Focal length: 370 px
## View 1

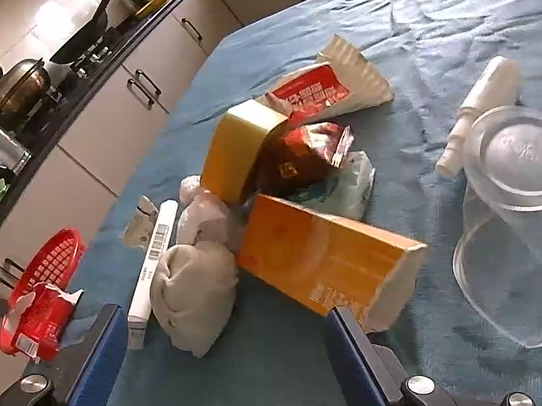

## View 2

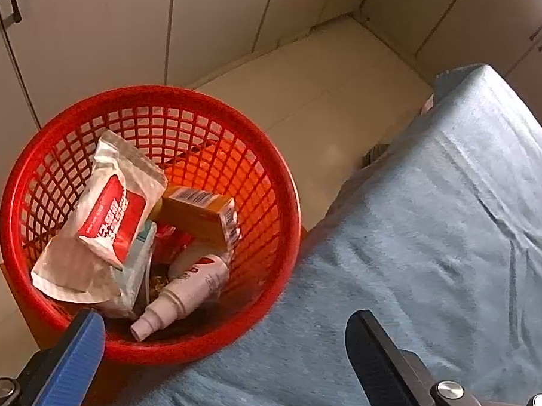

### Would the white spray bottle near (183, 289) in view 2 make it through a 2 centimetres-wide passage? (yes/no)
No.

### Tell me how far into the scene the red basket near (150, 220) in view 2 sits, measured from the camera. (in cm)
28.5 centimetres.

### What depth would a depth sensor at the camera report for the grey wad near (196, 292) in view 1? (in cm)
20.8 centimetres.

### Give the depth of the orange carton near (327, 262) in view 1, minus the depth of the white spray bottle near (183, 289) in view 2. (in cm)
-10.5 centimetres.

